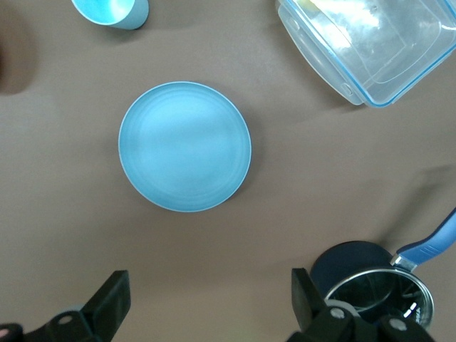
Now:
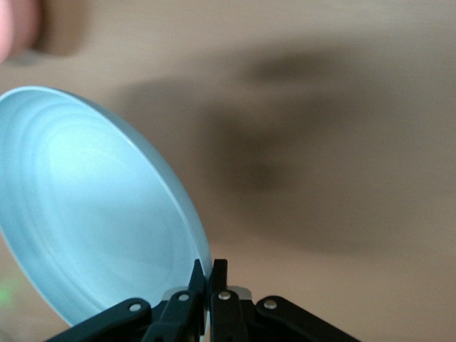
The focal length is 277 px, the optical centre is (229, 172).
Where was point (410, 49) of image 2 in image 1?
[243, 77]
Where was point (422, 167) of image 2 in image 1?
[265, 139]
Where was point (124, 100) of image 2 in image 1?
[69, 121]
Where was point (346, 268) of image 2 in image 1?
[242, 218]
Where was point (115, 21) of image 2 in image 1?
[62, 67]
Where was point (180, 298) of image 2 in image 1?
on the gripper
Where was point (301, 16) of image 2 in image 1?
[185, 62]
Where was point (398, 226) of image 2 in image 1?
[263, 179]
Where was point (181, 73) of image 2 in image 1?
[114, 98]
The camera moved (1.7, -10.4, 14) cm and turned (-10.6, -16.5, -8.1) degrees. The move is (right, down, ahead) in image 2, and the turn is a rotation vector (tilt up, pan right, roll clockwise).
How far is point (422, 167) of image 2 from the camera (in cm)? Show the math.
In image 1: (265, 139)
Lens distortion: small
Corrected for the turn = (265, 139) rotated by (10.6, 16.5, 8.1) degrees = (364, 92)
Disparity in y = 92 − 167 = -75 px
Pixels from centre = 92 − 172 = -80 px
Depth = (focal length × move down − pixels from centre × move ahead) ÷ disparity = (277 × (-10.4) − (-80) × 14) ÷ (-75) = (-2880.8 − (-1120)) ÷ (-75) = -1760.8 ÷ (-75) = 23.5 cm
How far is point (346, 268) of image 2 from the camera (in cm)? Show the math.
In image 1: (242, 218)
Lens distortion: small
Corrected for the turn = (242, 218) rotated by (10.6, 16.5, 8.1) degrees = (321, 174)
Disparity in y = 174 − 268 = -94 px
Pixels from centre = 174 − 172 = 2 px
Depth = (focal length × move down − pixels from centre × move ahead) ÷ disparity = (277 × (-10.4) − 2 × 14) ÷ (-94) = (-2880.8 − 28) ÷ (-94) = -2908.8 ÷ (-94) = 30.9 cm
